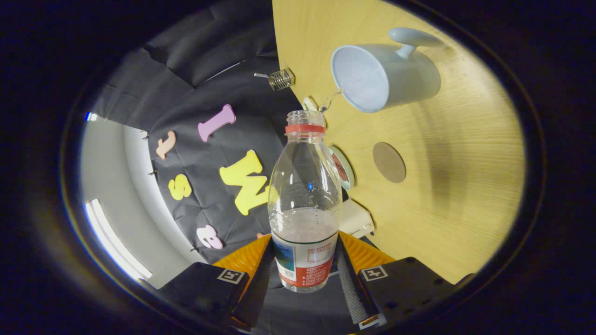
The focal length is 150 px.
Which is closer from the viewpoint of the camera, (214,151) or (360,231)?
(360,231)

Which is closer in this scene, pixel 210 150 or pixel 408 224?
pixel 408 224

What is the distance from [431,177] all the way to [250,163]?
0.82 metres

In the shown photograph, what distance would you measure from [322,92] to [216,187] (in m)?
0.86

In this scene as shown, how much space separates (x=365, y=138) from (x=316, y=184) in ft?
0.88

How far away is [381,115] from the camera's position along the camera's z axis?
0.22m

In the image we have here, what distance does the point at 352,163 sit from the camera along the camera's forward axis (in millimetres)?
452

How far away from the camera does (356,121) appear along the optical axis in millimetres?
311

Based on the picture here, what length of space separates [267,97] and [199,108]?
535mm

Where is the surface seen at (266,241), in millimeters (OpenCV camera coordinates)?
(-32, 70, 120)

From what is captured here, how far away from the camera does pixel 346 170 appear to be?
459 millimetres

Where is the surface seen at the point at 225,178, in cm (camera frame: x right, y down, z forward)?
(-47.2, 3.6, 84.7)

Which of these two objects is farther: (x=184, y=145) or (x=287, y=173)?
(x=184, y=145)

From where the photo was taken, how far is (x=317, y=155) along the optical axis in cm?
10.7

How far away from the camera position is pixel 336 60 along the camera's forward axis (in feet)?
0.24

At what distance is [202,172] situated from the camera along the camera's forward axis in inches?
33.70

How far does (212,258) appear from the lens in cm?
94.9
